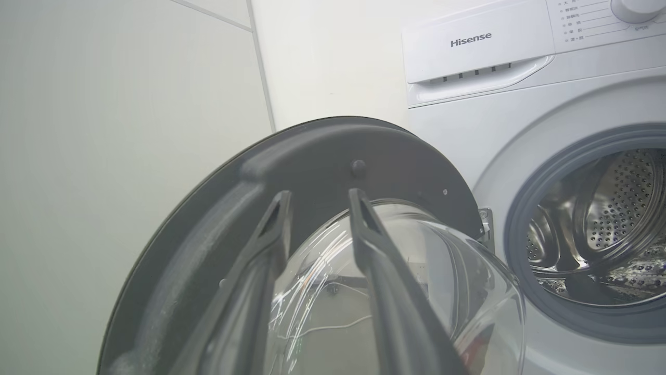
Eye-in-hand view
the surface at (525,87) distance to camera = 36.0 cm
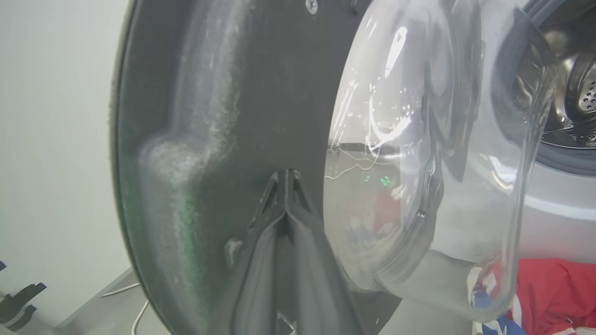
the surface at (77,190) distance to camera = 59.5 cm
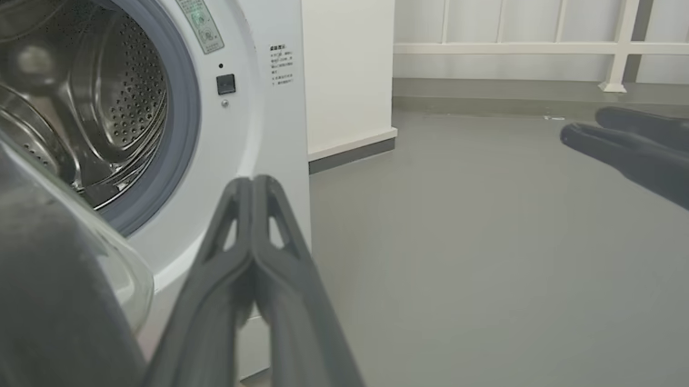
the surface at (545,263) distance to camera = 99.9 cm
